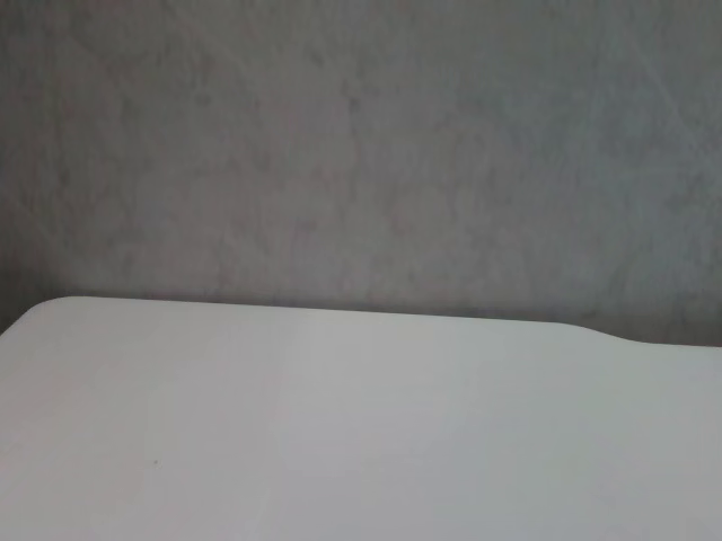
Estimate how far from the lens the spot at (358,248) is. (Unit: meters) 0.516
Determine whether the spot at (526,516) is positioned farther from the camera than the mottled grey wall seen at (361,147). No.
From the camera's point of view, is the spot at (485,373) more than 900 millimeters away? No.
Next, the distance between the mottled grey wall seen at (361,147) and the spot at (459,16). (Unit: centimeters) 10.6
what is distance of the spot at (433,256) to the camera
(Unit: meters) 0.516
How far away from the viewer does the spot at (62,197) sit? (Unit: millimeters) 510
